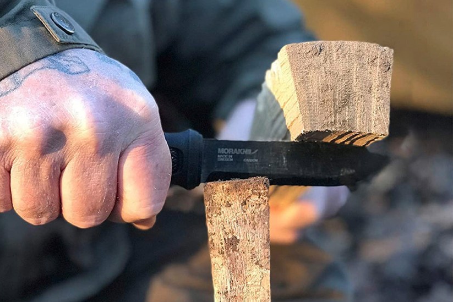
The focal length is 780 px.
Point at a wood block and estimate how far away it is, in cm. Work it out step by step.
Position in the image: (325, 98)
Edge pixels: (256, 139), (391, 50)
Apparent span = √((391 − 256)² + (139 − 50)²) = 162 px
Physical span ≈ 9.0 cm
Depth = focal length × physical span ÷ apparent span = 780 × 9.0 ÷ 162 = 43.3 cm
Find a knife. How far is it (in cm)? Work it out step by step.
Position in the image: (269, 161)
Edge pixels: (171, 158), (386, 165)
Apparent span = √((386 − 171)² + (165 − 158)²) = 215 px
Physical span ≈ 12.5 cm
Depth = focal length × physical span ÷ apparent span = 780 × 12.5 ÷ 215 = 45.3 cm
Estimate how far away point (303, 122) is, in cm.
42.9
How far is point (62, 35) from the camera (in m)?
0.441
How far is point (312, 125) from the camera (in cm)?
42.8
